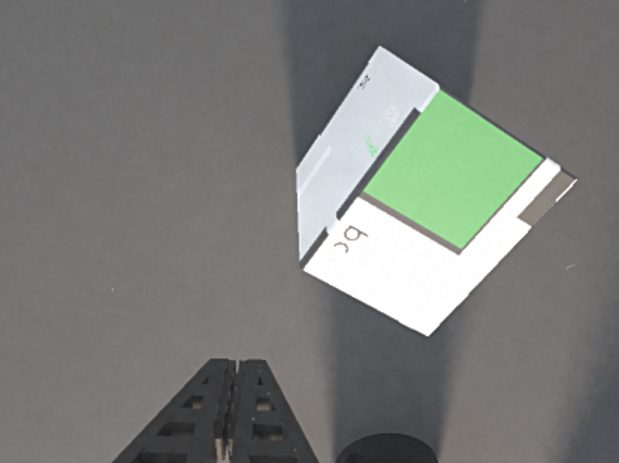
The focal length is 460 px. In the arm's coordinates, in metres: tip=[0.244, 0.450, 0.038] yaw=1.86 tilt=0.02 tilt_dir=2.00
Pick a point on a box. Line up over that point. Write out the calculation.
Box: at (416, 194)
Spot straight below the gripper: (264, 175)
Error right in the image ≈ 0.047 m
Error up in the image ≈ 0.027 m (measured in the arm's xy plane; from this camera angle, the point appears below the landing spot)
Image right, in the arm's axes = (cos(yaw), sin(yaw)) = (cos(1.86), sin(1.86)) = (-0.285, 0.958)
Image up, in the arm's axes = (-sin(yaw), cos(yaw)) = (-0.958, -0.285)
Move = error right × image right + error up × image up = 0.047 × (-0.285, 0.958) + 0.027 × (-0.958, -0.285) = (-0.039, 0.037) m
Target = tip + move = (0.244, 0.450) + (-0.039, 0.037) = (0.205, 0.487) m
Distance to move = √((-0.039)² + 0.037²) = 0.054 m
Lined up to begin with (within 0.02 m)? 0.054 ≥ 0.02, so no
